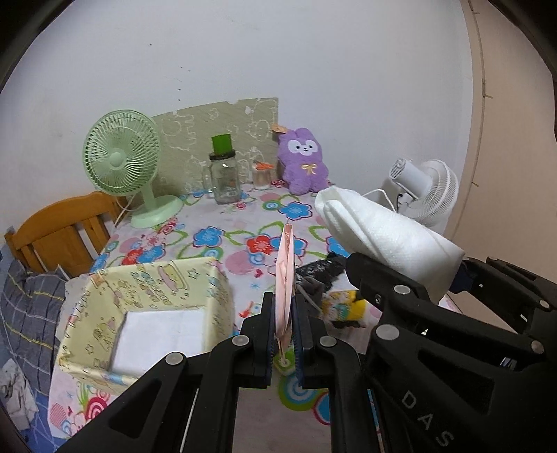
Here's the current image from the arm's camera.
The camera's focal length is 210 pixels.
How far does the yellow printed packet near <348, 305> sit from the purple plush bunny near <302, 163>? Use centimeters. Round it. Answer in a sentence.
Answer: As the crow flies, the purple plush bunny near <302, 163> to the yellow printed packet near <348, 305> is 45 centimeters.
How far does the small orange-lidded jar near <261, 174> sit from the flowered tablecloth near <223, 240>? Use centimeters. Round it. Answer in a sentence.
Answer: As the crow flies, the flowered tablecloth near <223, 240> to the small orange-lidded jar near <261, 174> is 28 centimeters.
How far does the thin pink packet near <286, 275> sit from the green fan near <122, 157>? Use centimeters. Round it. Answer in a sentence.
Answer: As the crow flies, the green fan near <122, 157> to the thin pink packet near <286, 275> is 47 centimeters.
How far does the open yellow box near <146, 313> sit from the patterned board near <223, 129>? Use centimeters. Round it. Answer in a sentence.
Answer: As the crow flies, the patterned board near <223, 129> to the open yellow box near <146, 313> is 56 centimeters.
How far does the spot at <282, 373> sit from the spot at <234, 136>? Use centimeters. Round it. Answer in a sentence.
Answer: As the crow flies, the spot at <234, 136> to the spot at <282, 373> is 65 centimeters.
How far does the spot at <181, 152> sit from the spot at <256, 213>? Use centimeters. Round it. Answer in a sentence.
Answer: As the crow flies, the spot at <256, 213> to the spot at <181, 152> is 34 centimeters.
